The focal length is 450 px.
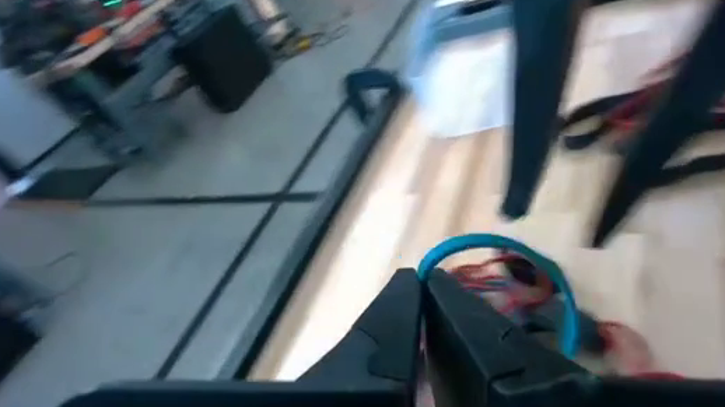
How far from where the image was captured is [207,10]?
3682 millimetres

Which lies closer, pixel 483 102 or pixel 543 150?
pixel 543 150

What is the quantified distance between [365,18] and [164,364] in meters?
2.912

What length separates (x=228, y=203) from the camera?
2466mm

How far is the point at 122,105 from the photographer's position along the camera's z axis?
3212 mm

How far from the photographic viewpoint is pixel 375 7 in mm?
3712

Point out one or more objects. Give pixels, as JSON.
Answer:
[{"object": "teal band", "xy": [566, 297]}]

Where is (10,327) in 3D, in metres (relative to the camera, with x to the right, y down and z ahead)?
(-1.734, 0.615, 2.279)

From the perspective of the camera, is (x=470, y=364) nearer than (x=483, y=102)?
Yes

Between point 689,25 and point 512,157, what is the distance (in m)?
0.479

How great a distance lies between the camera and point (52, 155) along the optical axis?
4.158 metres

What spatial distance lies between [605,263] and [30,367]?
2656mm

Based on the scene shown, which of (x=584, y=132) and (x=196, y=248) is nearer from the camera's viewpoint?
(x=584, y=132)

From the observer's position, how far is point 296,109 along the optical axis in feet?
9.735

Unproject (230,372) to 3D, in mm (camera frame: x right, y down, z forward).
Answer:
(-106, 137, 366)

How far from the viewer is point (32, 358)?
2.219m

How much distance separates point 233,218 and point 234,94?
4.618 feet

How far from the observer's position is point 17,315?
2.371m
